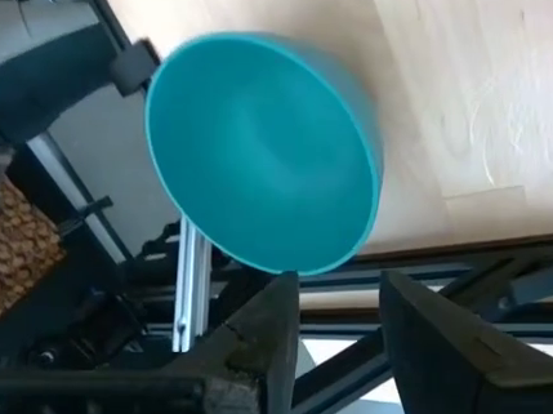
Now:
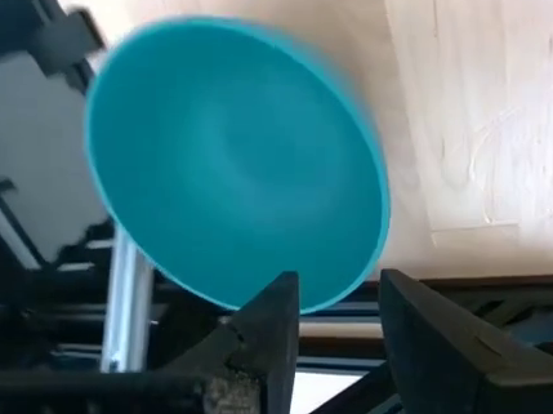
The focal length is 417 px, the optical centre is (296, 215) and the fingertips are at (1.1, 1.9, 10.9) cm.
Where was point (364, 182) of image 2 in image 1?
[361, 164]
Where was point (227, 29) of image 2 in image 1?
[245, 40]
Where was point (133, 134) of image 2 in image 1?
[185, 134]
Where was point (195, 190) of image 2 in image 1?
[240, 178]
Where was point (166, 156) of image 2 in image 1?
[214, 152]
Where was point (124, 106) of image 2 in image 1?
[175, 110]
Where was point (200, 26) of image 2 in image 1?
[224, 40]
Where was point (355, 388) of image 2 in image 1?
[357, 345]
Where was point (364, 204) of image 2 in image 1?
[362, 184]
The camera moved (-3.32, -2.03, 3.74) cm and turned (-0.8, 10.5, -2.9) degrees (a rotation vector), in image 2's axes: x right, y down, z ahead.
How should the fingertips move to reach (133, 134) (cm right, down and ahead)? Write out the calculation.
Same point in image 1: (185, 134)
Lens distortion: small
Without the rotation = (185, 134) rotated by (0.8, -10.5, 2.9) degrees = (102, 114)
Disparity in x = 102 - 133 = -31 px
Pixels from centre = 102 - 296 = -194 px
Depth = (focal length * move right - pixels from centre * move ahead) / disparity = (417 * (-3.32) - (-194) * 3.74) / (-31) = (-1384.44 - (-725.56)) / (-31) = -658.88 / (-31) = 21.3 cm
Right of the camera = (x - centre x) * depth / focal length = (133 - 296) * 21.3 / 417 = -8.3 cm
Down from the camera = (y - centre y) * depth / focal length = (134 - 215) * 21.3 / 417 = -4.1 cm
From the fingertips = (right, down, depth) - fingertips = (-8.3, -4.1, 21.3) - (1.1, 1.9, 10.9) = (-9.4, -6.0, 10.4) cm
Between the fingers? no
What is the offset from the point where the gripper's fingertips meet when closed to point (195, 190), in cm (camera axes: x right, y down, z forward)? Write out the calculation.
Same point in image 1: (240, 178)
Lens distortion: small
Without the rotation = (240, 178) rotated by (0.8, -10.5, 2.9) degrees = (161, 166)
Disparity in x = 161 - 195 = -34 px
Pixels from centre = 161 - 296 = -135 px
Depth = (focal length * move right - pixels from centre * move ahead) / disparity = (417 * (-3.32) - (-135) * 3.74) / (-34) = (-1384.44 - (-504.9)) / (-34) = -879.54 / (-34) = 25.9 cm
Right of the camera = (x - centre x) * depth / focal length = (195 - 296) * 25.9 / 417 = -6.3 cm
Down from the camera = (y - centre y) * depth / focal length = (190 - 215) * 25.9 / 417 = -1.6 cm
From the fingertips = (right, down, depth) - fingertips = (-6.3, -1.6, 25.9) - (1.1, 1.9, 10.9) = (-7.4, -3.5, 15.0) cm
Between the fingers? no
